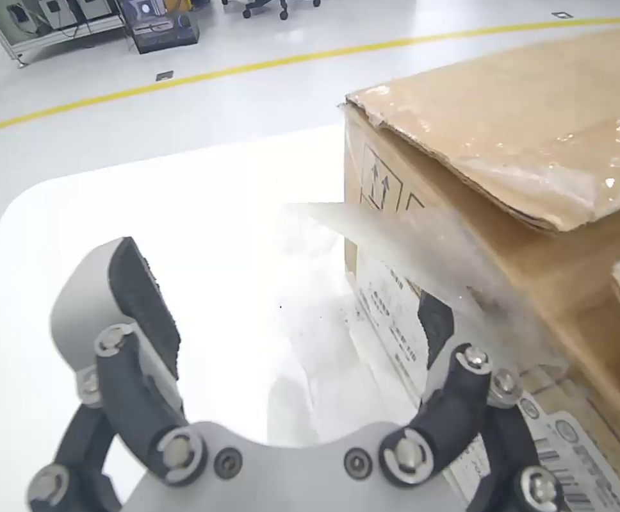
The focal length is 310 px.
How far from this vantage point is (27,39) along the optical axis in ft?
7.497

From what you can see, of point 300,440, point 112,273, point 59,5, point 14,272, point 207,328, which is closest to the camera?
point 112,273

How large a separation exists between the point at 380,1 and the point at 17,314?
3.254 meters

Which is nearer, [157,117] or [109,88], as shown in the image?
[157,117]

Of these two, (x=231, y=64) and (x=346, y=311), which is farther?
(x=231, y=64)

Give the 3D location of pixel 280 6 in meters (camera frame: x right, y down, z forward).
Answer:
(-0.256, -2.215, 2.580)

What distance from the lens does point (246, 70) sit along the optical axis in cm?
190.1

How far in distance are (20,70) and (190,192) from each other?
11.082 feet

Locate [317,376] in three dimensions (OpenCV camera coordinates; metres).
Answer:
(0.006, 0.091, 0.232)

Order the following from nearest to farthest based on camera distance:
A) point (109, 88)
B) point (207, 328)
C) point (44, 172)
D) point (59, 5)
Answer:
1. point (207, 328)
2. point (44, 172)
3. point (109, 88)
4. point (59, 5)

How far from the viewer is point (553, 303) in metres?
0.089

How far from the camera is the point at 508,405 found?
8.2cm

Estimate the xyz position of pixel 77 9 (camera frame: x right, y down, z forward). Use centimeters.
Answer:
(-191.0, -203.1, 222.6)

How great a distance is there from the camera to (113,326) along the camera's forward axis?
82 millimetres

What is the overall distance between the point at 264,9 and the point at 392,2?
111.2cm

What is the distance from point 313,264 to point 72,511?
24.1cm

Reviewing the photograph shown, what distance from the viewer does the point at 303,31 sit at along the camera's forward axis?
2.215 meters

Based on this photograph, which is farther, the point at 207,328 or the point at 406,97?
the point at 207,328

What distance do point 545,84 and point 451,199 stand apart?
0.322 feet

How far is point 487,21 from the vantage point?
211.9cm

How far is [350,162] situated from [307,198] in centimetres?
17.6

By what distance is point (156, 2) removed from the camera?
2.051 meters

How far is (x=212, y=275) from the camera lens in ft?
0.956
